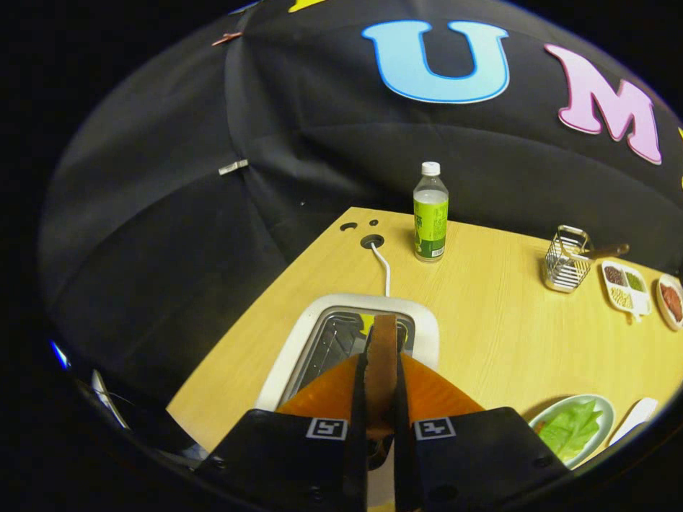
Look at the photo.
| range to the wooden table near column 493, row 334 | 27.5 centimetres |
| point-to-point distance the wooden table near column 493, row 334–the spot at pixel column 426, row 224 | 23.6 centimetres |
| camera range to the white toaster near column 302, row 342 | 17.3 centimetres |
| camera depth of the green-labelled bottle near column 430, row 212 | 36.2 centimetres |
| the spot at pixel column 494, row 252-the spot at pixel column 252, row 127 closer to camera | The spot at pixel column 494, row 252 |
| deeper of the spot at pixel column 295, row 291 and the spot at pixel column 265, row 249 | The spot at pixel column 265, row 249 |
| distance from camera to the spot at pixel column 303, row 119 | 55.0 centimetres |
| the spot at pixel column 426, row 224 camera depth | 38.2 centimetres |
